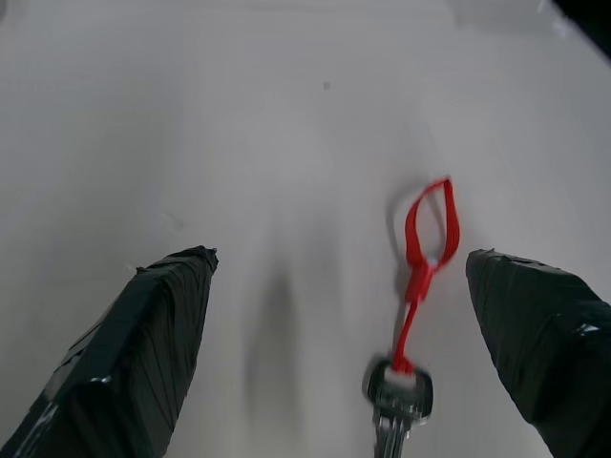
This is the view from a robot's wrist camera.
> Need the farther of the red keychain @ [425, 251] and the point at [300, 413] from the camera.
It would be the red keychain @ [425, 251].
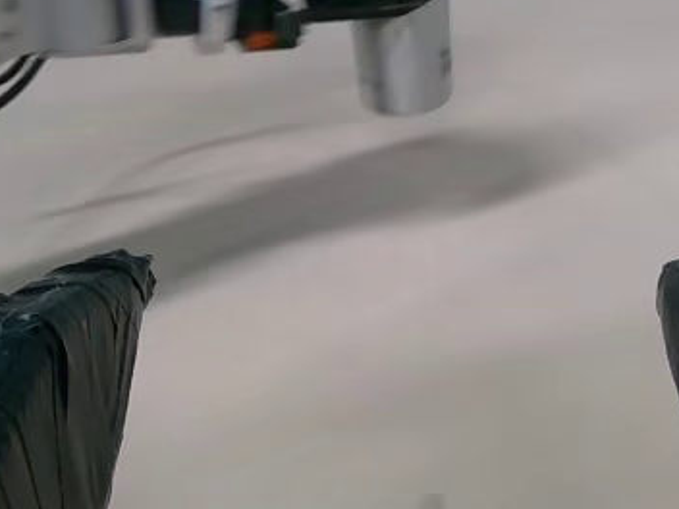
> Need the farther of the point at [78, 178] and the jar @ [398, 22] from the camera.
It would be the point at [78, 178].
